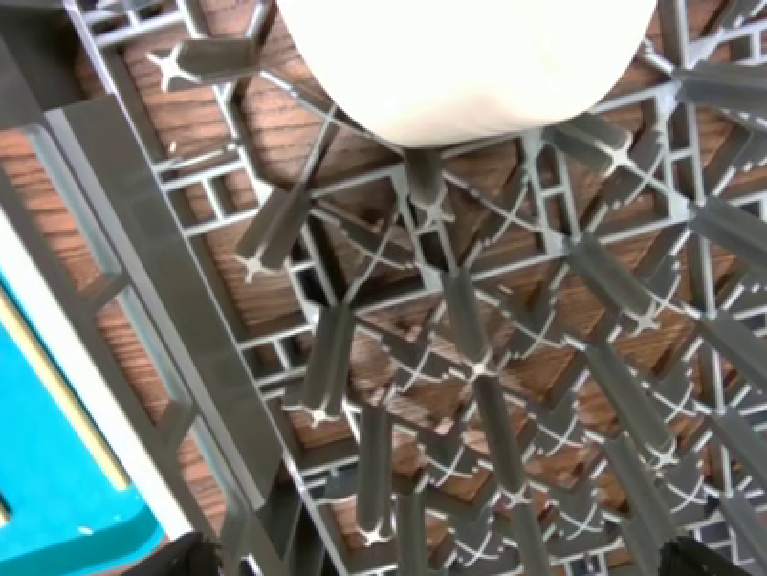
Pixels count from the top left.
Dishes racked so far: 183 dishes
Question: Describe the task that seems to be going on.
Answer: Loading or unloading a dish rack

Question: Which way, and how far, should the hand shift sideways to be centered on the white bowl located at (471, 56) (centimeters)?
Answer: Estimate: 0.7 cm to the right.

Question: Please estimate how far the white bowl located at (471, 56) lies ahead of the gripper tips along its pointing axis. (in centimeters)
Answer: Looks like 7.1 cm.

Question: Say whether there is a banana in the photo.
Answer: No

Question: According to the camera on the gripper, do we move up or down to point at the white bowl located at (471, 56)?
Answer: Camera frame says up.

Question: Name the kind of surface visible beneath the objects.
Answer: A wood-grain surface

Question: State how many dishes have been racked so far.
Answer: 183 dishes

